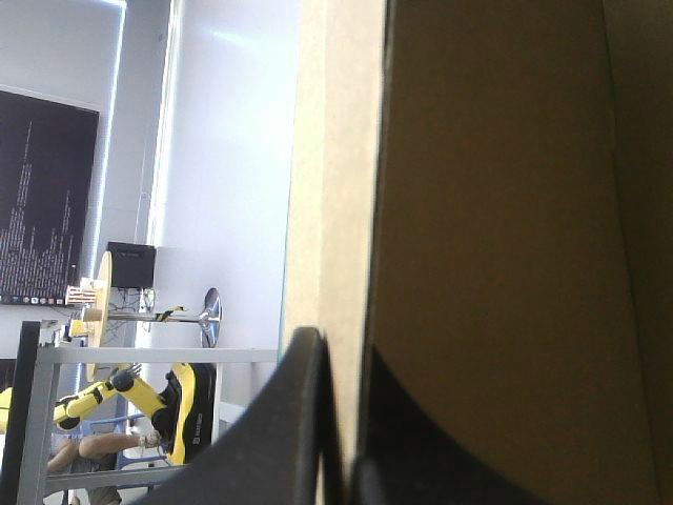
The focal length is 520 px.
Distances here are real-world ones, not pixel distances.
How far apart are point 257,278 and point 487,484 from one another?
221.9 cm

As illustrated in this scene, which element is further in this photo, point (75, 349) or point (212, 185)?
point (212, 185)

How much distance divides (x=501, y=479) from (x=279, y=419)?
32mm

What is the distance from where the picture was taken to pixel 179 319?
113.76 inches

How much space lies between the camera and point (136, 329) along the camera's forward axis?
363.5 cm

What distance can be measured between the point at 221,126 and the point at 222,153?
0.165 meters

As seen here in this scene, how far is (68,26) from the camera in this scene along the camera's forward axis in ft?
13.010

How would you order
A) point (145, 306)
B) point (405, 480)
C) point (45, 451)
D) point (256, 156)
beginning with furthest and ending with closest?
point (145, 306)
point (256, 156)
point (45, 451)
point (405, 480)

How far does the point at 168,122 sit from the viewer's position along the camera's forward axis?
403.5 centimetres

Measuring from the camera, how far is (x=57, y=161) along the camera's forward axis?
12.465ft

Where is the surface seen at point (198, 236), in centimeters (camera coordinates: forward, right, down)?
(308.3, -79.2, 5.9)

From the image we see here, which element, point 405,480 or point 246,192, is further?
point 246,192

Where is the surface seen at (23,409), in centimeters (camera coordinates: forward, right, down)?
(131.7, -77.2, 46.1)

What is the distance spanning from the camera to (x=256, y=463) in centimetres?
6.6

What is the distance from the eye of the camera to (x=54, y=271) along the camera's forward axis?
3.714 meters

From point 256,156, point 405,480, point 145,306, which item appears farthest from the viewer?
point 145,306

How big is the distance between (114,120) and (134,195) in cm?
58.8

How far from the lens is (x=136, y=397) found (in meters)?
2.539

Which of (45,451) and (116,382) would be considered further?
(116,382)

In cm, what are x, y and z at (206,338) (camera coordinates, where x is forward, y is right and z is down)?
(270.8, -65.0, 58.2)

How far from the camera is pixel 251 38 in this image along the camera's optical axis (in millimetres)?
2672

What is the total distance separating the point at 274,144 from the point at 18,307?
2506 mm

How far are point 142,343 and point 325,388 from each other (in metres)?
3.860
